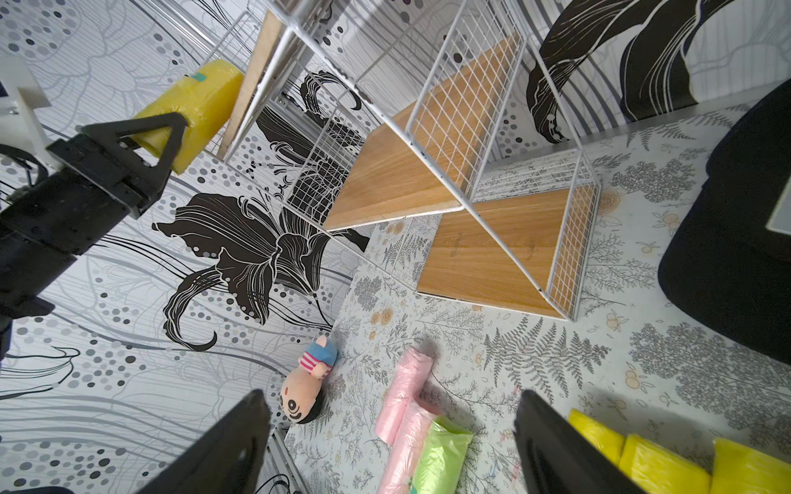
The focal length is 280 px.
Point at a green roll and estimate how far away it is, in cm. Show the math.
Location: (438, 472)
Edge pixels: (421, 453), (461, 466)
Size in the image = sqrt((461 - 421)**2 + (466 - 453)**2) = 42 px
Actual size ~ 5.1 cm
Distance from the camera = focal length * actual size / size in the image = 280 * 5.1 / 42 = 34.0 cm
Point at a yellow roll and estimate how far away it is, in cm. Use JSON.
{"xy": [201, 95], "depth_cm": 31.7}
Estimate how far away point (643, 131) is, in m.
0.390
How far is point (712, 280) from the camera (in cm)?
26.1
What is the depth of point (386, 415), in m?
0.445
